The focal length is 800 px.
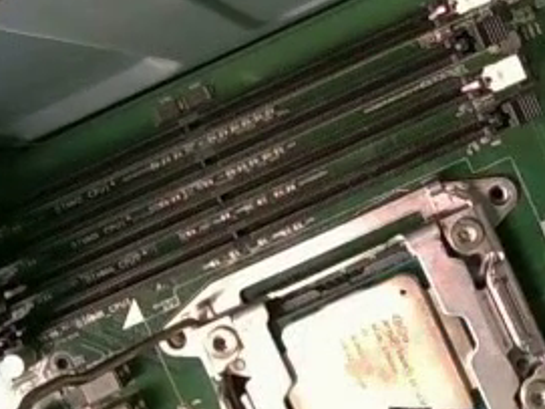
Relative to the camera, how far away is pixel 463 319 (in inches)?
8.01

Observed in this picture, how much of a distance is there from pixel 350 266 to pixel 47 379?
0.088 m

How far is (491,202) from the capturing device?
0.205 m

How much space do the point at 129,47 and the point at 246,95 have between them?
0.054 metres

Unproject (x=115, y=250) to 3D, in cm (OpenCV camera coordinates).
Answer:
(-4.1, 1.2, 22.2)

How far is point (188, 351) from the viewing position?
0.729 ft

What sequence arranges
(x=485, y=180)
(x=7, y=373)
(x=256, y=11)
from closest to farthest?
(x=256, y=11)
(x=485, y=180)
(x=7, y=373)

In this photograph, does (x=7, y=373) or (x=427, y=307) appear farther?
(x=7, y=373)

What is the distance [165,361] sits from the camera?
22.4 centimetres

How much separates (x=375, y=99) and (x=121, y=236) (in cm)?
7.7

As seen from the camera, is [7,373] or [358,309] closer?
[358,309]

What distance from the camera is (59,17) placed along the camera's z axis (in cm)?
12.1

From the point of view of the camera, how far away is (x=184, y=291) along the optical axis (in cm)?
22.0

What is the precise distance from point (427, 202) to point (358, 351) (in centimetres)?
4.2

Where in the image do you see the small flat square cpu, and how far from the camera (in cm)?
(371, 353), 20.7 cm

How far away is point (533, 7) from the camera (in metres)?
0.196

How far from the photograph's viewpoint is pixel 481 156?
203 mm

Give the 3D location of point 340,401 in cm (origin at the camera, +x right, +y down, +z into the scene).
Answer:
(1.8, 5.0, 21.1)
